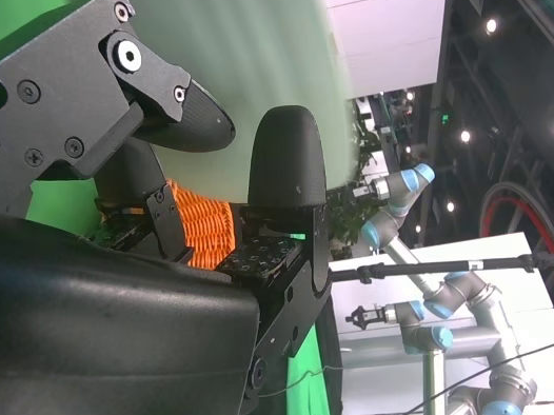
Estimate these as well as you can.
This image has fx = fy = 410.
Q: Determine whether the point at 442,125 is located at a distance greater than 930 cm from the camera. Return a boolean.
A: False
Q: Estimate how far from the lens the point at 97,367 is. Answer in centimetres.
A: Roughly 7.6 cm
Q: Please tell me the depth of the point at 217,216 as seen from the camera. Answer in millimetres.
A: Roughly 528 mm
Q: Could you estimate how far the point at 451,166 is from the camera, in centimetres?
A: Roughly 559.4 cm
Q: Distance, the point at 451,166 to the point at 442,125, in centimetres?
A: Roughly 57.6 cm
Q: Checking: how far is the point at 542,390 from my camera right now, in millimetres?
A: Roughly 1672 mm
